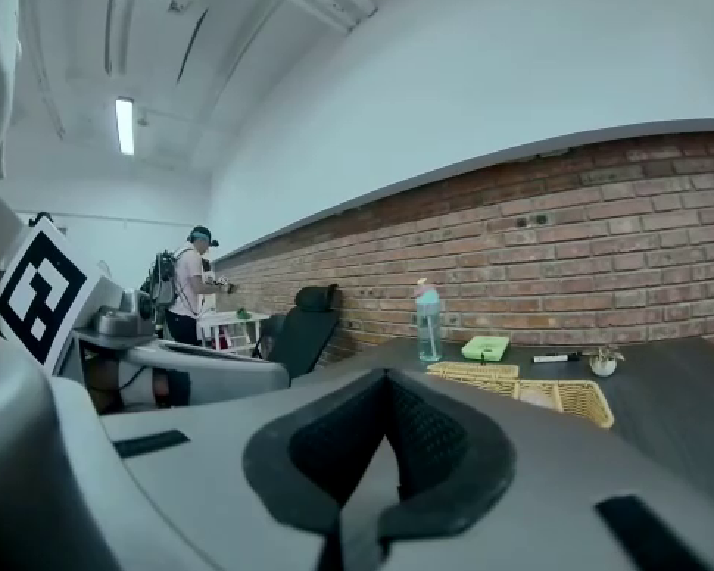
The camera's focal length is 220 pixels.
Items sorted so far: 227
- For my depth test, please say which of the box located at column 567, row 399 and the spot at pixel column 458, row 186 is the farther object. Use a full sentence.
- Of the box located at column 567, row 399 and the spot at pixel column 458, row 186, the more remote from the camera is the spot at pixel column 458, row 186.
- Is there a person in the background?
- Yes, there is.
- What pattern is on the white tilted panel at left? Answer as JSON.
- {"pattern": "black and white square marker"}
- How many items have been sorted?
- 227 items
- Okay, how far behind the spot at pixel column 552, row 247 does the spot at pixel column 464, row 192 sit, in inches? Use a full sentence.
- The distance from the camera to the spot at pixel column 464, row 192 exceeds that to the spot at pixel column 552, row 247 by 8.1 inches.
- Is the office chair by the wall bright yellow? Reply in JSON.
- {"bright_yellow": false, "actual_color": "black"}
